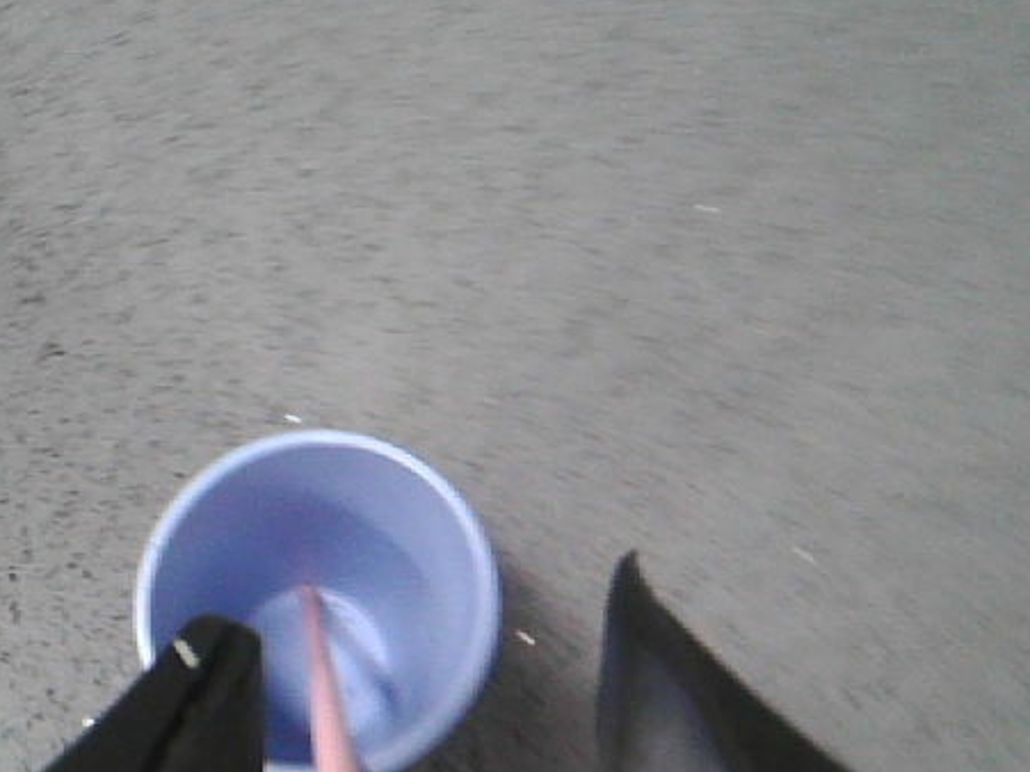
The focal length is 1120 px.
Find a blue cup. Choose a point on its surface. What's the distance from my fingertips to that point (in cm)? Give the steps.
Where the fingertips would meet: at (432, 691), depth ≈ 11.7 cm
Blue cup: at (336, 512), depth ≈ 29.3 cm
Ahead = object depth - fingertip depth = 29.3 - 11.7 = 17.6 cm
Right of the fingertips ≈ -2.1 cm
Down from the fingertips ≈ 0.2 cm
Straight-line distance = √(ahead² + right² + down²) = √(17.6² + (-2.1)² + 0.2²) = 17.7 cm
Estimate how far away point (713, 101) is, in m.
0.443
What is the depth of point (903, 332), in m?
0.413
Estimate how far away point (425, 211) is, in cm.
41.0
